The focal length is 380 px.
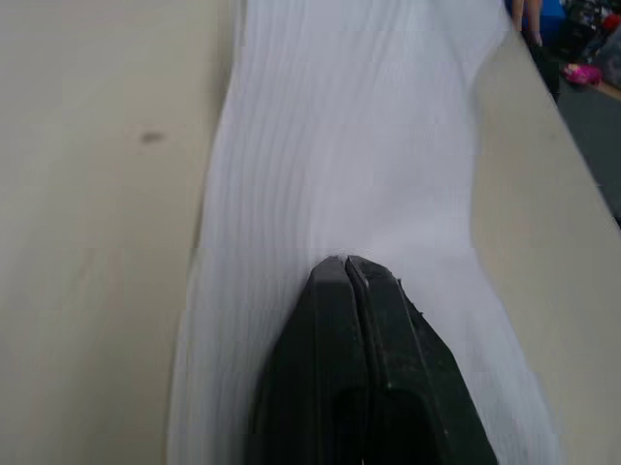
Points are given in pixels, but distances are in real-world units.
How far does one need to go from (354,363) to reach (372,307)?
0.011 m

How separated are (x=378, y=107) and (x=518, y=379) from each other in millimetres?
77

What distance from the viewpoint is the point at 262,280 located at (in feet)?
0.267

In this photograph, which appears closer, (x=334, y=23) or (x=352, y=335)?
(x=352, y=335)

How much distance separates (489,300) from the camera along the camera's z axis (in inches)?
4.11

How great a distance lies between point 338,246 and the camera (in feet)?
0.307

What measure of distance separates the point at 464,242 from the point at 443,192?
0.053ft

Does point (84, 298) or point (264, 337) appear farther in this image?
point (84, 298)

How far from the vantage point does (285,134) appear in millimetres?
95

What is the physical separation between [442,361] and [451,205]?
0.065m

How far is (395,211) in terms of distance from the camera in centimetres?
10.6

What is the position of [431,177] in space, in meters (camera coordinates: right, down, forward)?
(0.035, -0.016, 0.113)

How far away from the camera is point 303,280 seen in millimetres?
85

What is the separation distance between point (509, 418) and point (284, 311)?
2.20 inches

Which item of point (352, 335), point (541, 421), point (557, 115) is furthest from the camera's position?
point (557, 115)

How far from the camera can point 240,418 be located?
0.066 meters

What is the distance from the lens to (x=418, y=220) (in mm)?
109

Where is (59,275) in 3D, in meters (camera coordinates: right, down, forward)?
(-0.070, 0.012, 0.104)

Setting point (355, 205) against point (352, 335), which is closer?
point (352, 335)

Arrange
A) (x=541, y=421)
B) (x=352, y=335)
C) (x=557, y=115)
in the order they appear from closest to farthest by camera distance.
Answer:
(x=352, y=335) → (x=541, y=421) → (x=557, y=115)

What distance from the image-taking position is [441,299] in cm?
10.0

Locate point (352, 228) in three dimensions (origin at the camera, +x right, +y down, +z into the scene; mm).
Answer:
(10, -1, 98)

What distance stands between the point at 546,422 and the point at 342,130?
0.084 m
